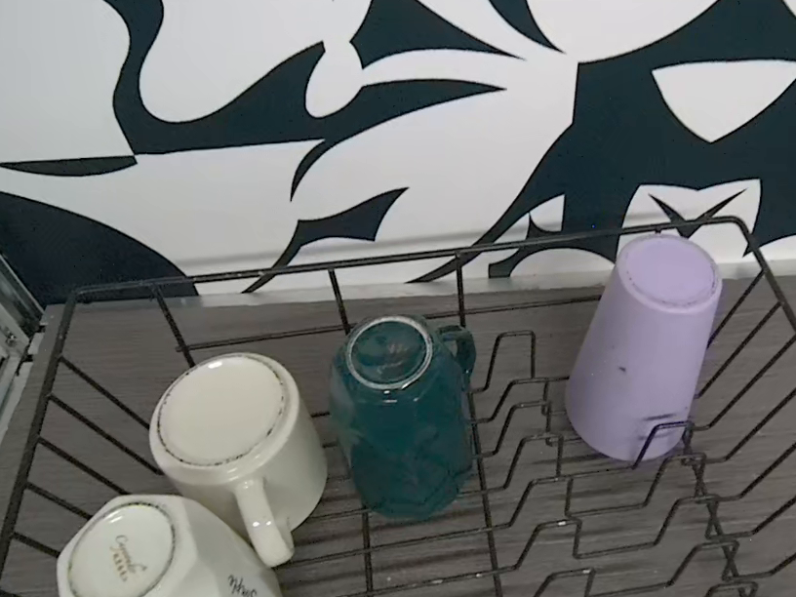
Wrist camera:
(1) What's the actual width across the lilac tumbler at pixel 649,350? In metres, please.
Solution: 0.072 m
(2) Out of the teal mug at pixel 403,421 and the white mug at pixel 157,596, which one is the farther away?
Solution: the teal mug
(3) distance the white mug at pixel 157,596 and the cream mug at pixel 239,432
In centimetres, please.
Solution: 9.8 cm
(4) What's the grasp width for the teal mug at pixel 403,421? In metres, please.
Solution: 0.079 m
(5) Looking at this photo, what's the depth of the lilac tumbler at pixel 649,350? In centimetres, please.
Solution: 38.7 cm
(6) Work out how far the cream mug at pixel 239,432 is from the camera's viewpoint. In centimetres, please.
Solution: 35.3 cm
